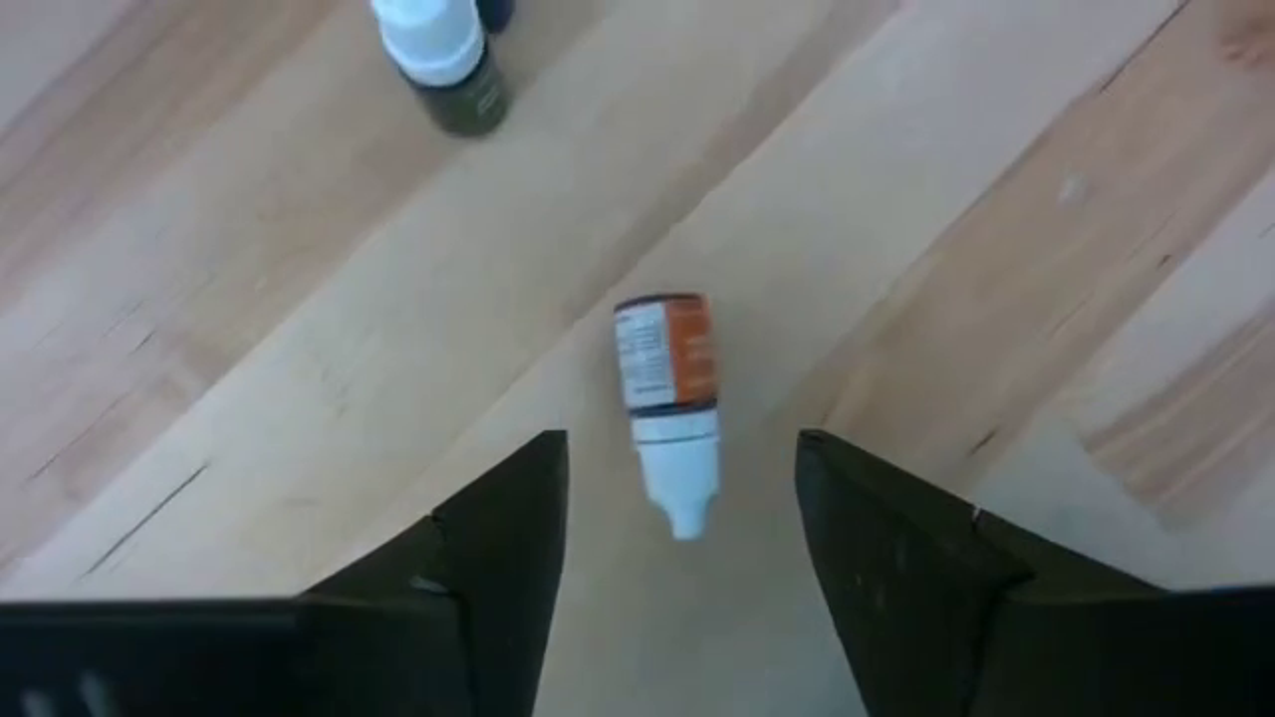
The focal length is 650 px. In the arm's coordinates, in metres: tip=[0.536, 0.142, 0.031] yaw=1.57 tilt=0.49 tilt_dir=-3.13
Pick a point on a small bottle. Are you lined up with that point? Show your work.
Small bottle: at (662, 319)
Going straight down, the gripper lands at: (689, 465)
Gap right in the picture ~ -0.005 m
Gap up in the picture ~ 0.027 m
Picture right, in the arm's axes = (cos(yaw), sin(yaw)) = (cos(1.57), sin(1.57)) = (0.001, 1.000)
Picture up, in the arm's axes = (-sin(yaw), cos(yaw)) = (-1.000, 0.001)
Move = gap right * picture right + gap up * picture up = -0.005 * (0.001, 1.000) + 0.027 * (-1.000, 0.001) = (-0.027, -0.005) m
Target = tip + move = (0.536, 0.142) + (-0.027, -0.005) = (0.509, 0.137) m
Distance to move = sqrt((-0.027)**2 + (-0.005)**2) = 0.027 m
Lined up (within 0.02 m)? 0.027 >= 0.02, so no
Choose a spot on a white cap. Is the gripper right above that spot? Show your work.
White cap: at (431, 28)
Going straight down, the gripper lands at: (689, 465)
Gap right in the picture ~ -0.042 m
Gap up in the picture ~ 0.070 m
Picture right, in the arm's axes = (cos(yaw), sin(yaw)) = (cos(1.57), sin(1.57)) = (0.001, 1.000)
Picture up, in the arm's axes = (-sin(yaw), cos(yaw)) = (-1.000, 0.001)
Move = gap right * picture right + gap up * picture up = -0.042 * (0.001, 1.000) + 0.070 * (-1.000, 0.001) = (-0.070, -0.042) m
Target = tip + move = (0.536, 0.142) + (-0.070, -0.042) = (0.466, 0.100) m
Distance to move = sqrt((-0.070)**2 + (-0.042)**2) = 0.082 m
Lined up (within 0.02 m)? 0.082 >= 0.02, so no
